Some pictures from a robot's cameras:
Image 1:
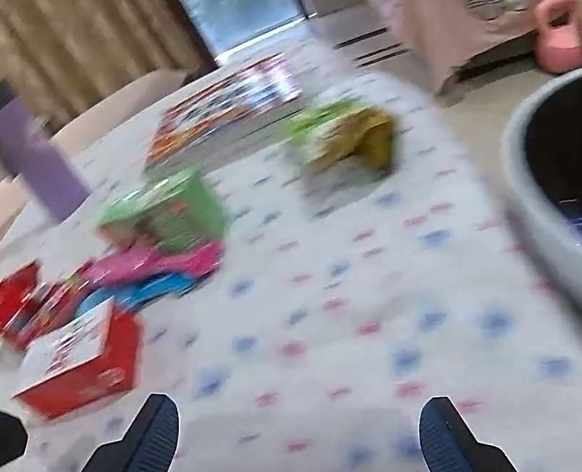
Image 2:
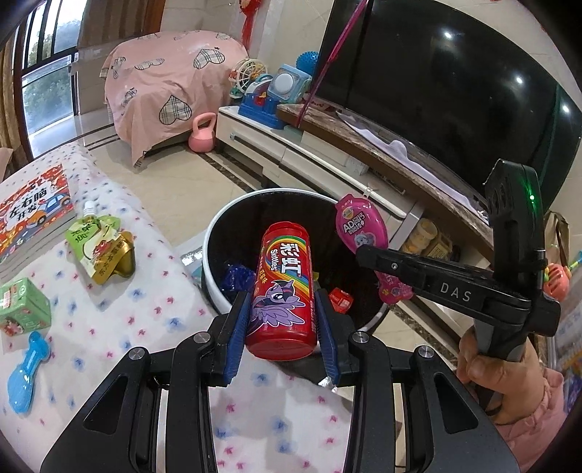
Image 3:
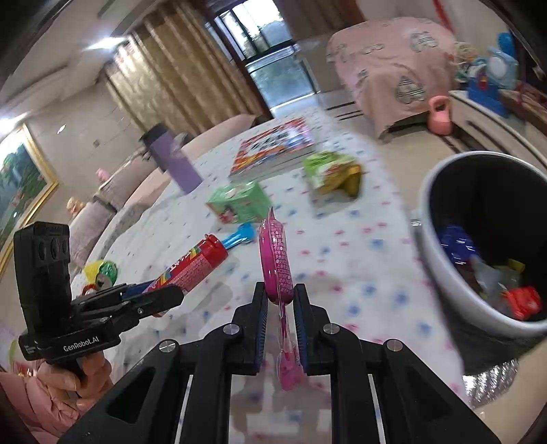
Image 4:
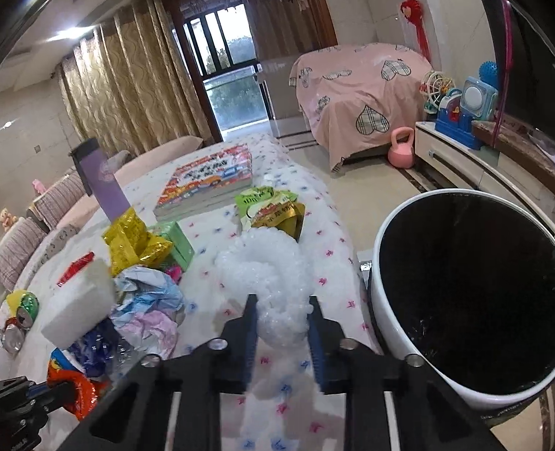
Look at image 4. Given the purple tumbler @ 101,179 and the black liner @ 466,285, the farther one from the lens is the purple tumbler.
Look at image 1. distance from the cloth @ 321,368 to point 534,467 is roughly 9.7 centimeters
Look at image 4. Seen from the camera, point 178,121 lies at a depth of 192.4 centimeters.
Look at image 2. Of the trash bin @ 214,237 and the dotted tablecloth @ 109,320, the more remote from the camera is the trash bin.
